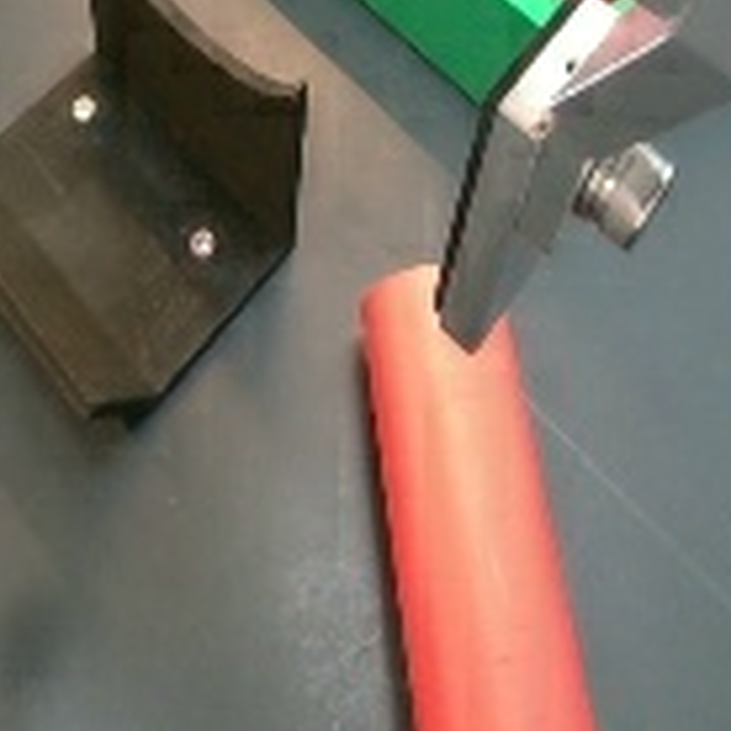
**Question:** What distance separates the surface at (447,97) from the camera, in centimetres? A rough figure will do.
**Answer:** 38 centimetres

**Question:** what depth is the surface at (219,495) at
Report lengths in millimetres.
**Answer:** 301 millimetres

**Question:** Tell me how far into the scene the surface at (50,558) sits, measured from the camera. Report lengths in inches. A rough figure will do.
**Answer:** 11 inches

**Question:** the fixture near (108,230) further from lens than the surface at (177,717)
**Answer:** yes

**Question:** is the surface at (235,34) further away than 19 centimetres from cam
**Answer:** yes

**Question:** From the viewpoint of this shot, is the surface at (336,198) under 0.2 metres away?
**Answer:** no

